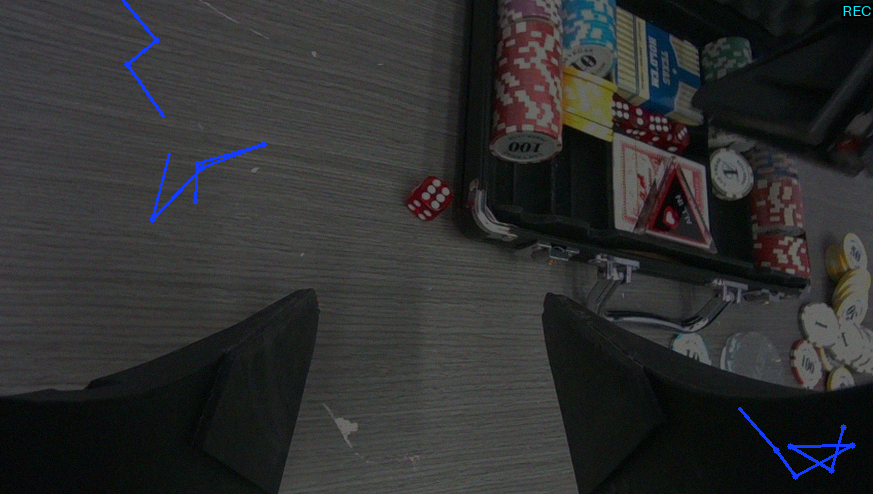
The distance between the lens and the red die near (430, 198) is 0.23 metres.
